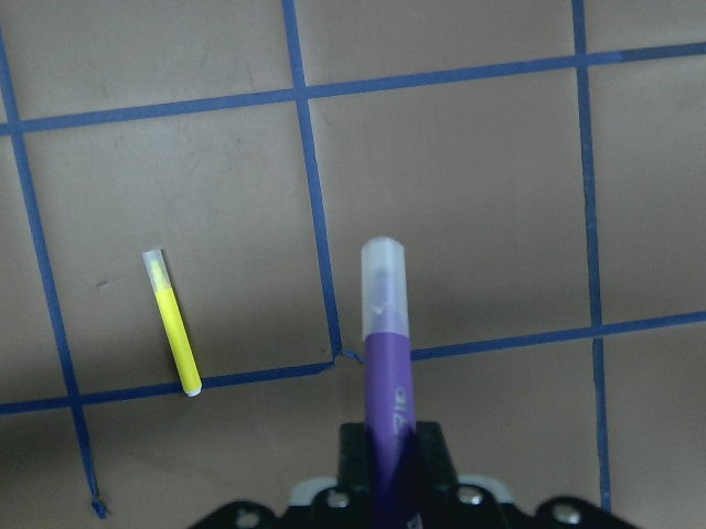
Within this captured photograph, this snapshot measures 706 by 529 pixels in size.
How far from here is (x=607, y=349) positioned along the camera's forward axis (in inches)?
18.51

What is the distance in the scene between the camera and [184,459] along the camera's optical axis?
1.532 feet

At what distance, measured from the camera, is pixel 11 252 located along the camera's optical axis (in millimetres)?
433

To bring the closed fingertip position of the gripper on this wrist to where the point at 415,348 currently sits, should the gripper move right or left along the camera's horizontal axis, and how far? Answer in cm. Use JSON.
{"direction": "right", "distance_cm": 4.0}

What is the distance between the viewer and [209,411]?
0.461 metres

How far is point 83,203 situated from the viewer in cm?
43.0

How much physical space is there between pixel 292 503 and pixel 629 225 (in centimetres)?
43.3

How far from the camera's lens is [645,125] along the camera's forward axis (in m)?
0.442

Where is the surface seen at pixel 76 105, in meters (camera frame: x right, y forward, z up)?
(-0.231, 0.419, 0.131)

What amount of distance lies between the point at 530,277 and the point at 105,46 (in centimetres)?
40.8

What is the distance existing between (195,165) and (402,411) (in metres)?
0.340

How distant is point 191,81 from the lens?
0.420 meters

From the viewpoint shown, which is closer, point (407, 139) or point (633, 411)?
point (407, 139)

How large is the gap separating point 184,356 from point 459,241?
25.9 centimetres

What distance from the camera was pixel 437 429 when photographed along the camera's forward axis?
0.151 meters

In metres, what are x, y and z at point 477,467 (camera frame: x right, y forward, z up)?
(0.113, 0.481, -0.192)

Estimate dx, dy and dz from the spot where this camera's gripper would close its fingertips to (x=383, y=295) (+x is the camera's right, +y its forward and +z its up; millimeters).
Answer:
(-3, 18, 47)

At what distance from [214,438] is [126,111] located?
0.967ft

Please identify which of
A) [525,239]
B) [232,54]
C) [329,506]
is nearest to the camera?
[329,506]

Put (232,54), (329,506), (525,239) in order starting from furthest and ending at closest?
(525,239)
(232,54)
(329,506)

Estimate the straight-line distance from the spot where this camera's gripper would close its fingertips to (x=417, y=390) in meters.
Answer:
0.315

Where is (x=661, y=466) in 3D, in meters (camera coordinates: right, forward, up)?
(0.293, 0.490, -0.196)

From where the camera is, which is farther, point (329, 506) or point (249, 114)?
point (249, 114)

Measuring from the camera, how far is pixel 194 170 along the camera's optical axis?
430 mm

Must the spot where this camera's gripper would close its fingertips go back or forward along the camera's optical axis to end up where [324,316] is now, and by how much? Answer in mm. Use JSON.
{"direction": "forward", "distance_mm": 293}

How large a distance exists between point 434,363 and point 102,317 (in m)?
0.296

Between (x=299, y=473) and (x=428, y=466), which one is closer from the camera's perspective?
(x=428, y=466)
